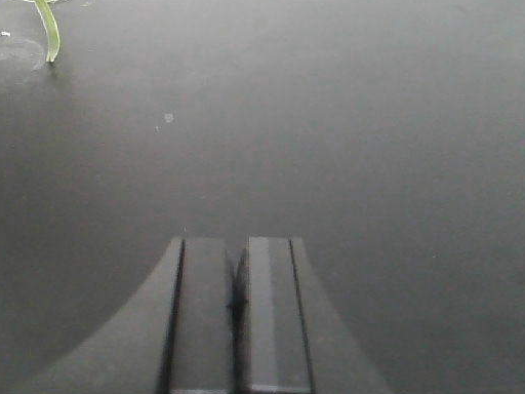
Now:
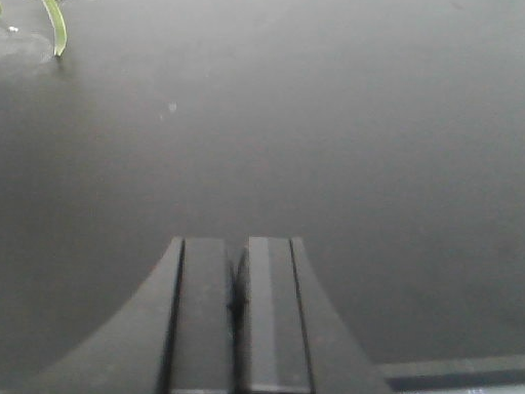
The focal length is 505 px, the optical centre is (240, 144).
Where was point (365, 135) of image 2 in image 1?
[370, 148]
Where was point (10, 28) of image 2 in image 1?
[2, 32]
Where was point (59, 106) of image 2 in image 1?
[52, 115]
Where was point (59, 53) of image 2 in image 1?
[52, 60]
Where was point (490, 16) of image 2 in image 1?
[496, 21]
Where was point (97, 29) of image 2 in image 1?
[92, 33]
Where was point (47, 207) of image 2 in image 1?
[37, 225]
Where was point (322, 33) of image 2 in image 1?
[323, 38]
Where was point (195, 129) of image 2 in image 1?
[192, 140]
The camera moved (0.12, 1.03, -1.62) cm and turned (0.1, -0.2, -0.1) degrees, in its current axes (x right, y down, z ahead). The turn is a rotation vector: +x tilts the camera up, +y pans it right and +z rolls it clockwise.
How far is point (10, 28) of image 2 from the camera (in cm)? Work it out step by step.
Same point in image 1: (2, 32)
Lens distortion: small
Corrected for the turn = (2, 32) rotated by (-0.1, 0.2, 0.1) degrees = (4, 33)
Shift in x = 4 - 10 = -6 px, too small to triangulate
Depth by eye ≈ 63.2 cm
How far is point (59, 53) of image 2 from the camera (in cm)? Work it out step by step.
Same point in image 1: (52, 60)
Lens distortion: small
Corrected for the turn = (52, 60) rotated by (-0.1, 0.2, 0.1) degrees = (54, 61)
Shift in y = 61 - 53 = 8 px, too small to triangulate
Depth by eye ≈ 55.5 cm
